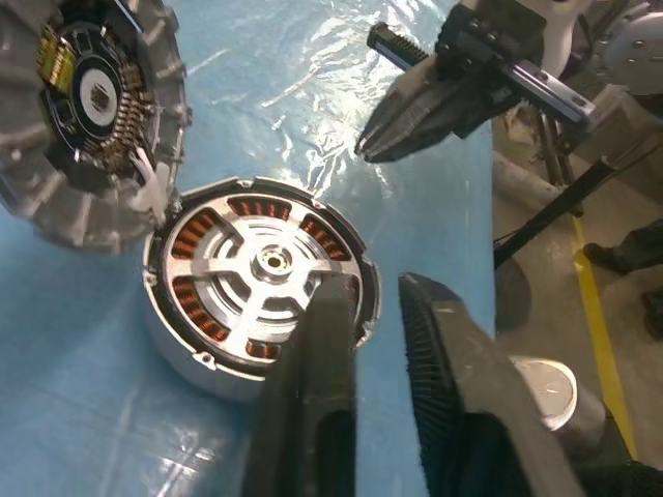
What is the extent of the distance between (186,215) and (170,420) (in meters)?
0.080

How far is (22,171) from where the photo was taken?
9.2 cm

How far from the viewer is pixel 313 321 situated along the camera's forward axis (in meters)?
0.076

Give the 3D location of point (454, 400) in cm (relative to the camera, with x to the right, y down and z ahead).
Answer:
(1.9, 2.3, 6.4)

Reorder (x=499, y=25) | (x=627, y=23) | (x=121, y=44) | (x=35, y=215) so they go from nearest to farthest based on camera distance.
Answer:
(x=35, y=215) → (x=121, y=44) → (x=499, y=25) → (x=627, y=23)

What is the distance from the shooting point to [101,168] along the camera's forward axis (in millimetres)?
119

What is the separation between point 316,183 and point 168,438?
0.551 feet

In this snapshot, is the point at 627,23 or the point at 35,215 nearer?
the point at 35,215

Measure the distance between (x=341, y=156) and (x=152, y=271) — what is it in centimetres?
17.9

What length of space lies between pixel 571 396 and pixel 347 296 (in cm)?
35.3

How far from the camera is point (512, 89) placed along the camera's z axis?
0.632 ft

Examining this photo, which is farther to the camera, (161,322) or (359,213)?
(359,213)

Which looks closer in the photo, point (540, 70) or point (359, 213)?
point (540, 70)

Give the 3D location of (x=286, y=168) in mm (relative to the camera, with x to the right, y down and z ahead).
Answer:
(-30, -54, 262)

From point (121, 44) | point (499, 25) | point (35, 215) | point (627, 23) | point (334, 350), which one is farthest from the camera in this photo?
point (627, 23)

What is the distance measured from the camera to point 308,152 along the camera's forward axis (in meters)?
0.279

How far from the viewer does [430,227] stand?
0.286 m

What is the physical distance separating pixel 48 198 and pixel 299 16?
382 mm

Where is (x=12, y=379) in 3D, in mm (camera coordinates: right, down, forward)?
(-113, 45, 141)

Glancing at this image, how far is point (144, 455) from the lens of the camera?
0.144 meters

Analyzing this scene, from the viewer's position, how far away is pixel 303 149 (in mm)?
279

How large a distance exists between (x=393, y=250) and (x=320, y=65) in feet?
0.652

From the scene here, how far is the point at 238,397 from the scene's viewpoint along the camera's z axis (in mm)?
148
